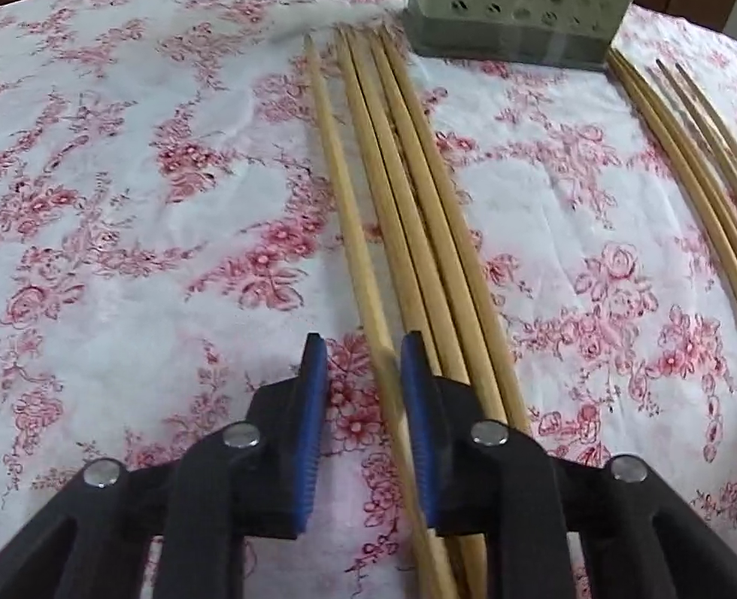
### Which has the larger depth value, the surface at <74, 239> or the surface at <8, 451>?
surface at <74, 239>

### Which has the larger depth value, the surface at <303, 284> or the surface at <110, 473>?
surface at <303, 284>

### Which has the larger depth value, the surface at <293, 126> or the surface at <250, 266>?
surface at <293, 126>

### If I'm looking through this camera, how far away is the surface at <192, 108>? (in meters) Digits only.
0.18

### Please give distance of the surface at <74, 239> from the surface at <192, 108>. (in meters) Digits only.
0.08

